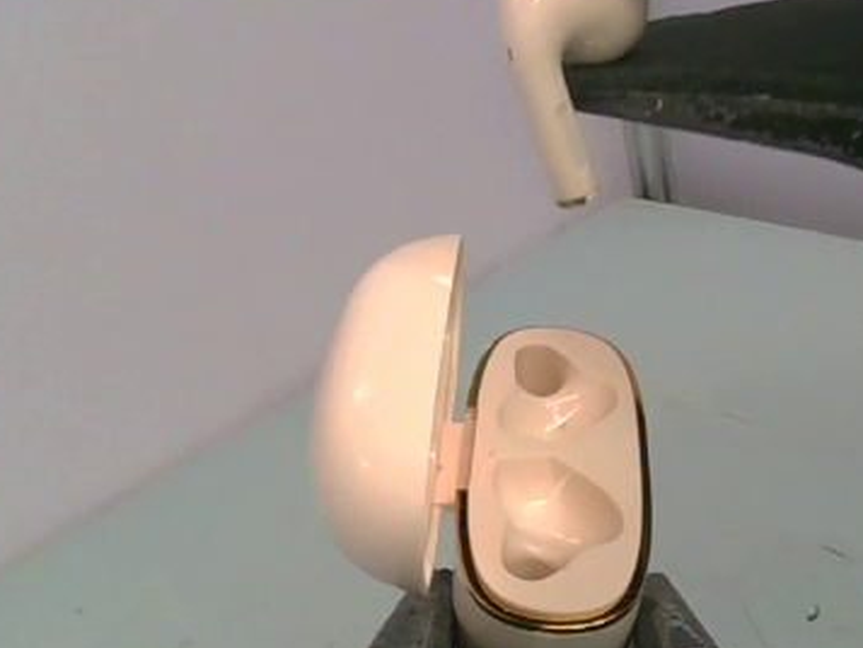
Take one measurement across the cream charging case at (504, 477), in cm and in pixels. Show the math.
Actual span ~ 4.8 cm
Endpoints: (349, 308), (633, 618)
Span in pixels = sqrt((633 - 349)**2 + (618 - 308)**2) = 420 px
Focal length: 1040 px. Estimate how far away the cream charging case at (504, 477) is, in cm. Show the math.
Depth = focal length * actual span / span in pixels = 1040 * 4.8 / 420 = 11.9 cm
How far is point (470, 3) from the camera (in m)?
0.804
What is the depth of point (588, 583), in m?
0.117
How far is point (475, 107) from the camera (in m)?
0.837
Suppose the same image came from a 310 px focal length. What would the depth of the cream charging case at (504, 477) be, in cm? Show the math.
Depth = focal length * actual span / span in pixels = 310 * 4.8 / 420 = 3.5 cm
